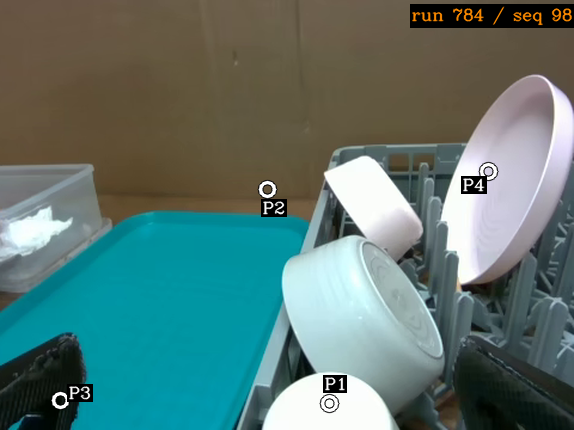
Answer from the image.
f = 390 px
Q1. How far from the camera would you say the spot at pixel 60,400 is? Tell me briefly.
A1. Maybe 84 millimetres.

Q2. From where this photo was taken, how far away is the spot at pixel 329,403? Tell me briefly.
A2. 167 millimetres, roughly.

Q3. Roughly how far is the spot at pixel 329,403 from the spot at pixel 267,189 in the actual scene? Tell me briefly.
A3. About 520 millimetres.

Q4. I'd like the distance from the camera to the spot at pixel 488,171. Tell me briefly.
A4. Maybe 392 millimetres.

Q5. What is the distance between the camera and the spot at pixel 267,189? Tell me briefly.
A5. 670 millimetres from the camera.

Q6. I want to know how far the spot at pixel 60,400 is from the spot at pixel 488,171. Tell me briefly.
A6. Close to 406 millimetres.

